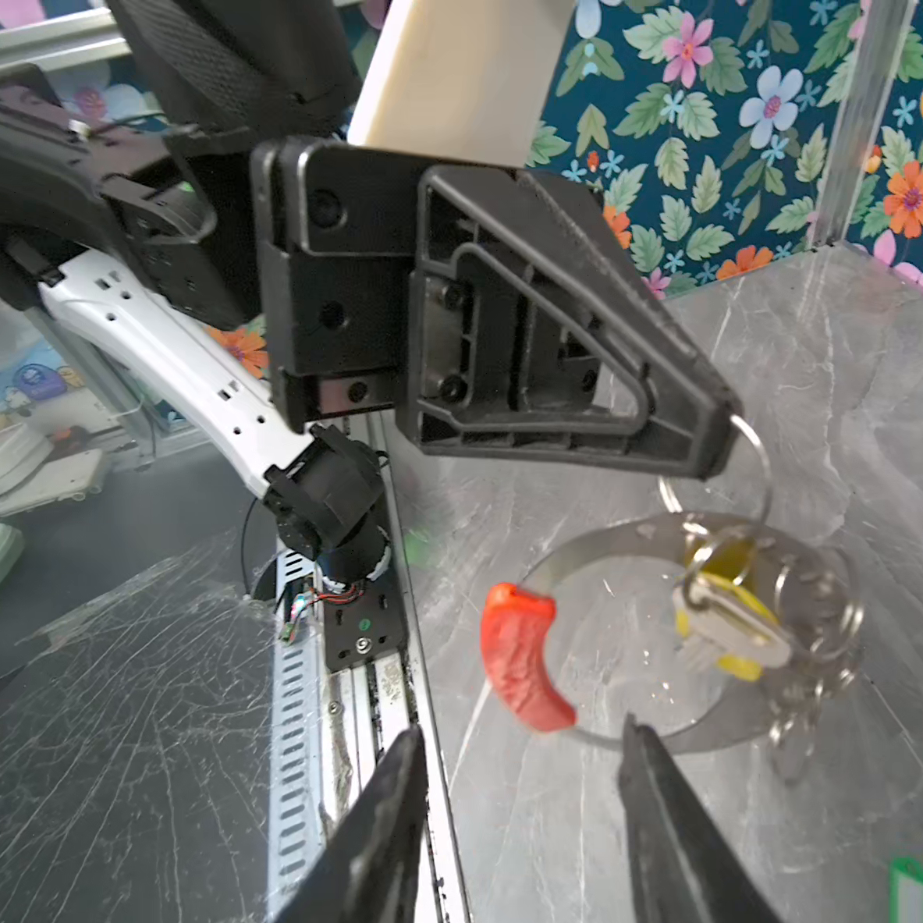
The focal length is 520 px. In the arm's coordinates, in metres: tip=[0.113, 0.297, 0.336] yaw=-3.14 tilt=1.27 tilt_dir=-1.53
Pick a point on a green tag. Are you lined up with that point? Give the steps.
Green tag: at (919, 902)
Spot straight below the gripper: below the image
Gap right in the image ≈ 0.193 m
Gap up in the image ≈ 0.014 m
Image right, in the arm's axes = (cos(yaw), sin(yaw)) = (cos(-3.14), sin(-3.14)) = (-1.000, -0.002)
Image up, in the arm's axes = (-sin(yaw), cos(yaw)) = (0.002, -1.000)
Move = gap right × image right + gap up × image up = 0.193 × (-1.000, -0.002) + 0.014 × (0.002, -1.000) = (-0.193, -0.014) m
New position = tip + move = (0.113, 0.297) + (-0.193, -0.014) = (-0.080, 0.283) m
Distance to move = √((-0.193)² + (-0.014)²) = 0.194 m
Lined up (within 0.02 m)? 0.194 ≥ 0.02, so no
